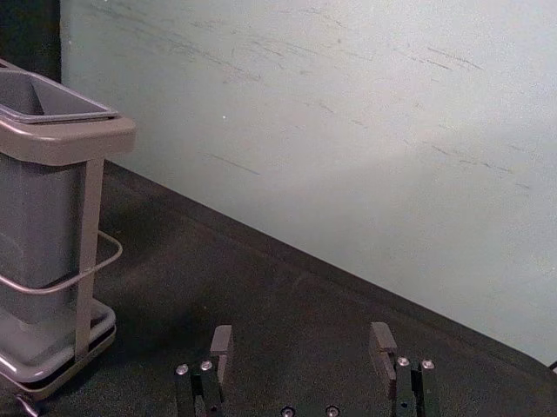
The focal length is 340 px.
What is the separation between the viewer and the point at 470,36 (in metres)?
0.552

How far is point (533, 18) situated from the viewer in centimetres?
52.1

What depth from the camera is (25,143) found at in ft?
0.417

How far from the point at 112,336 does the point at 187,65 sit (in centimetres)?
61.8

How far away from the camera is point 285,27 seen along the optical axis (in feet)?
2.073

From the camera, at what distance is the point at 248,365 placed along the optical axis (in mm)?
267

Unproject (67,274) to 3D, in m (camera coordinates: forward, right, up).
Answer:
(0.188, -0.116, -0.036)

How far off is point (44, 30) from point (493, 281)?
107.1cm

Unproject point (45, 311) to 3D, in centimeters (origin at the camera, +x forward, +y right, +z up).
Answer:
(18.9, -12.9, -5.7)

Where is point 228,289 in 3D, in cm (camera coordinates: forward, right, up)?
(32.8, -4.7, -7.7)

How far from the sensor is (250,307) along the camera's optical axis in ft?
1.036

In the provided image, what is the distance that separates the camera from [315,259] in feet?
1.387

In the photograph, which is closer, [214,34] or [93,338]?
[93,338]

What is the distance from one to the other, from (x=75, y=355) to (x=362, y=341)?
0.237 m

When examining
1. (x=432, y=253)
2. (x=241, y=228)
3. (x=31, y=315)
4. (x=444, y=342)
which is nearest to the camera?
(x=31, y=315)

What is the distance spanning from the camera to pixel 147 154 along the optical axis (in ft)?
2.711

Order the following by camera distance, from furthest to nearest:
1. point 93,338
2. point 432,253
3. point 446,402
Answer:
point 432,253, point 446,402, point 93,338

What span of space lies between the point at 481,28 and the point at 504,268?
1.447ft

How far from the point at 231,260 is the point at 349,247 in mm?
435

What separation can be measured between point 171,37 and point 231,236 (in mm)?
516

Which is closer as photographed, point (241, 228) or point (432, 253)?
point (241, 228)

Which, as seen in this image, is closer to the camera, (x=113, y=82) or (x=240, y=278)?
(x=240, y=278)

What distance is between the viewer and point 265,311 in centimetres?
31.9
